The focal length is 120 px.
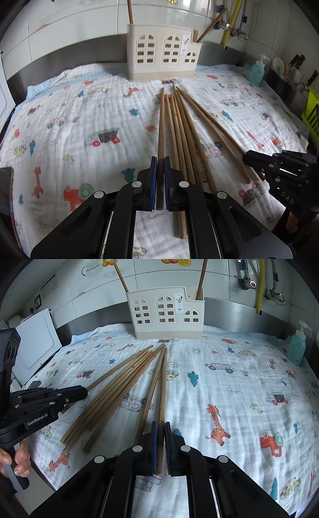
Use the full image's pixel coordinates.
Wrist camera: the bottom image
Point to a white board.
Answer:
(36, 344)

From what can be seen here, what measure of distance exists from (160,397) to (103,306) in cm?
48.1

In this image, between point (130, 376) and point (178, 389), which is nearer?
point (178, 389)

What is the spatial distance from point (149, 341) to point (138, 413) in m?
0.22

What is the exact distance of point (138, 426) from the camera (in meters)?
0.14

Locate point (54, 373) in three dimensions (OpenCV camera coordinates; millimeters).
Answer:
(-313, -62, 266)

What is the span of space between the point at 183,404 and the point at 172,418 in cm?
2.4

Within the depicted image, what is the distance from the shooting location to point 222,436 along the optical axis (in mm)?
117

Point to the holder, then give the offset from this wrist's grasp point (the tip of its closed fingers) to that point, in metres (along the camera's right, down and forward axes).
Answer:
(165, 312), offset (0.015, -0.234, 0.120)

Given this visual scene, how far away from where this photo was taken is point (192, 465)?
2.44 inches

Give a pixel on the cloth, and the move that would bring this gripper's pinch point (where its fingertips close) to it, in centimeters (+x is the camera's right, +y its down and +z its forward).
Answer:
(229, 398), offset (9.7, -3.1, 2.1)

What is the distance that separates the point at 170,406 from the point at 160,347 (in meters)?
0.16

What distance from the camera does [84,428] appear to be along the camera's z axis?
0.14 meters

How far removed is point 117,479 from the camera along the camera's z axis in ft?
0.17

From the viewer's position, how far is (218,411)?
13.9cm

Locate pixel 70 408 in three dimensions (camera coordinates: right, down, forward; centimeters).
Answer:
(-15.0, 2.3, 16.9)

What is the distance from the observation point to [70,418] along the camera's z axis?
6.03 inches

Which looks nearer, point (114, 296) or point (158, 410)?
point (158, 410)

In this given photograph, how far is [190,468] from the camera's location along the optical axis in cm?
6.1

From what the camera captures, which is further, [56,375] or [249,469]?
[56,375]
